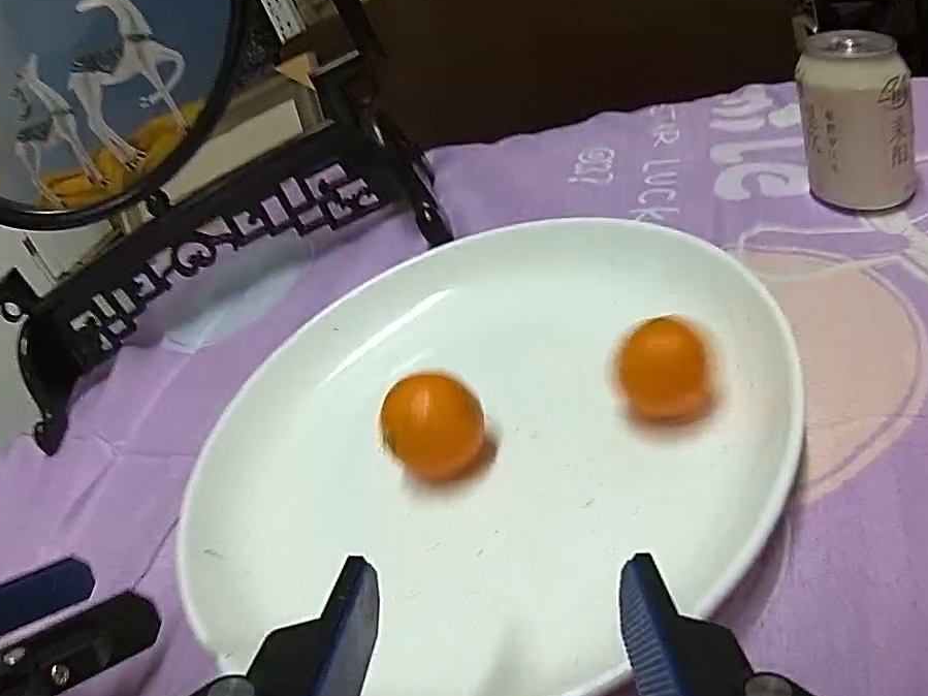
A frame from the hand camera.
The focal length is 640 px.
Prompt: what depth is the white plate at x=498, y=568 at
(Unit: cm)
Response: ~21.5 cm

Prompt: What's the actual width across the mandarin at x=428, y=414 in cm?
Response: ~4.2 cm

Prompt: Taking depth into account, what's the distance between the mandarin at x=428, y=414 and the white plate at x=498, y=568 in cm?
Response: ~6.1 cm

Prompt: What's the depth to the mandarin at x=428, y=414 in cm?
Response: ~23.1 cm

